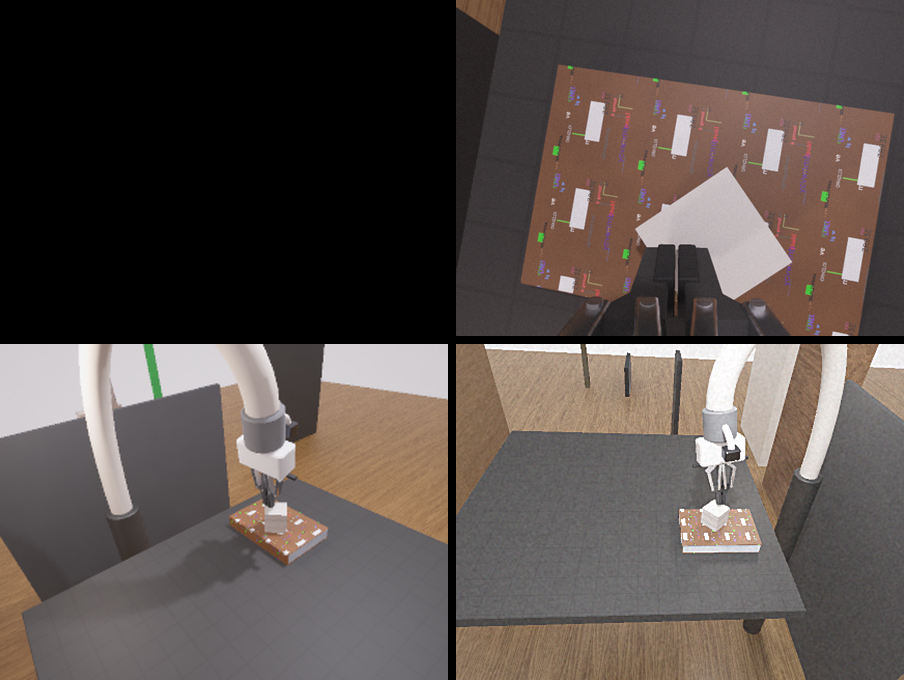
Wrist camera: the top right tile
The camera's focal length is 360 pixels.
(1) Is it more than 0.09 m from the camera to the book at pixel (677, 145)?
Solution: yes
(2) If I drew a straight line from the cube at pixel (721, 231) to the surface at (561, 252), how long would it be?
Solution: about 0.105 m
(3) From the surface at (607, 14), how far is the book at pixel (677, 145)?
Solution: about 0.106 m
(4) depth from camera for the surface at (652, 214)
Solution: about 0.207 m
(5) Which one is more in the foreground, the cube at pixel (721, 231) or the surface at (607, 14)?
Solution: the cube at pixel (721, 231)
